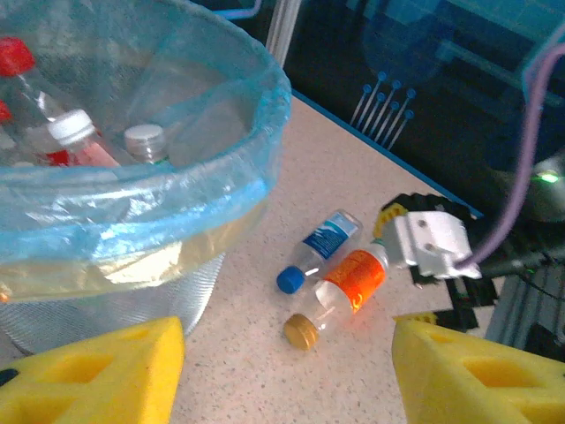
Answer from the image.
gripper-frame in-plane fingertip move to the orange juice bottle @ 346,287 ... 0.07m to the right, then 0.20m down
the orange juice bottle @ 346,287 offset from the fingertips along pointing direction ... 0.26m
